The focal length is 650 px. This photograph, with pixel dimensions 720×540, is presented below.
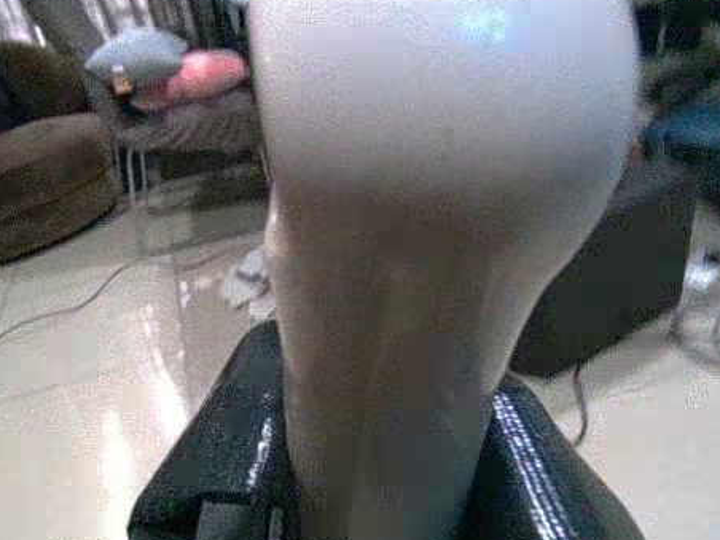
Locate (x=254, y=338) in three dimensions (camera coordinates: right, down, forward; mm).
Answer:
(-15, 10, 88)

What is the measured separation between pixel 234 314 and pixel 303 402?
57.19 inches

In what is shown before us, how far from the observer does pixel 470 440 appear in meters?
0.061

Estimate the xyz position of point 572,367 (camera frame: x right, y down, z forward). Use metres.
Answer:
(0.373, 0.174, 1.167)

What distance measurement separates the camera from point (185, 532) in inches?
2.20

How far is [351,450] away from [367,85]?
0.109ft

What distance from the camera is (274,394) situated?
6.7cm

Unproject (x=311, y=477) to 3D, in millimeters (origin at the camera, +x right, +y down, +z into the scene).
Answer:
(-5, 20, 62)

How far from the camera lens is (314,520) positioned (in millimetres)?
65

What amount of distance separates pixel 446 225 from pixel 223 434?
0.096 feet

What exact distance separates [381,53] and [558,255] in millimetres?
28

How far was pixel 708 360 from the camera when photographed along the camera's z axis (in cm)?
114.0

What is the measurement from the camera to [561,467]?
6.5 centimetres

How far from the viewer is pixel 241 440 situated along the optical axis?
60 millimetres

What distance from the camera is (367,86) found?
0.195ft

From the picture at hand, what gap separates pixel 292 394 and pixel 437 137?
0.088 ft

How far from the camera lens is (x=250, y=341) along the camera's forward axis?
3.43 inches
